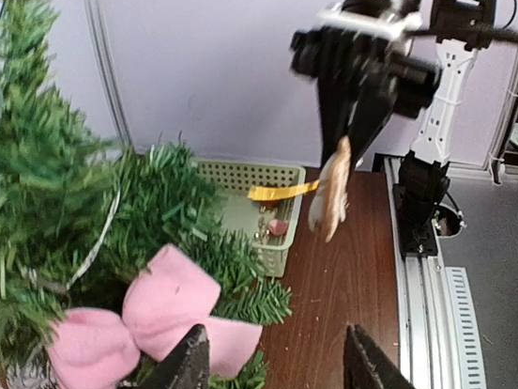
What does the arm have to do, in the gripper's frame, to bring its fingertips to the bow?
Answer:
8 centimetres left, 3 centimetres down, 1 centimetre forward
